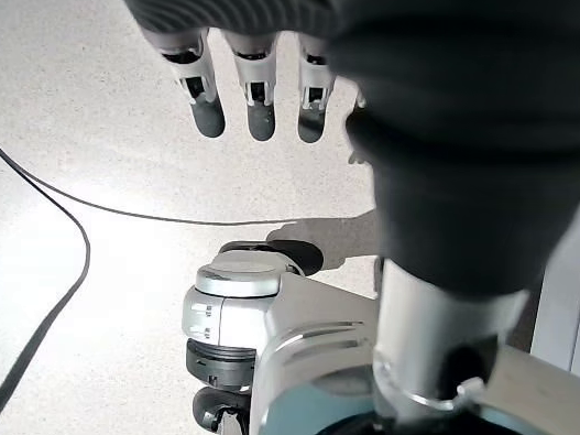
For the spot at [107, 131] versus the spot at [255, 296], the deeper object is the spot at [107, 131].
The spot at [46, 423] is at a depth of 58 centimetres.
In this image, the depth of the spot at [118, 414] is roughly 59 centimetres.
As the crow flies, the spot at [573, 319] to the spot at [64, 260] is 87 centimetres.
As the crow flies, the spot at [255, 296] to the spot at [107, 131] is 47 centimetres.
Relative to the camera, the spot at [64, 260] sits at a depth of 58 centimetres.
